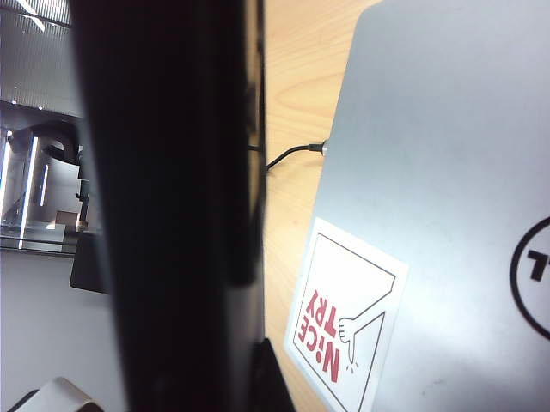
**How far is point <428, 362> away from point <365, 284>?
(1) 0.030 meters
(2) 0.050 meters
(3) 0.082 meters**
(2)

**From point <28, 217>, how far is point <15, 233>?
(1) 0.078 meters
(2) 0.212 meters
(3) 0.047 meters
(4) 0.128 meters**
(2)

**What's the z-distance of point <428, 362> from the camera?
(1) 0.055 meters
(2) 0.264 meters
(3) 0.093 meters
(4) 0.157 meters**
(4)

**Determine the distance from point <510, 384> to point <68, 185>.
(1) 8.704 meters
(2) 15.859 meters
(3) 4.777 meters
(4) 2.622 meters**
(3)

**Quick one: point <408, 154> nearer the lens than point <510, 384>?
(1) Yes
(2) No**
(2)

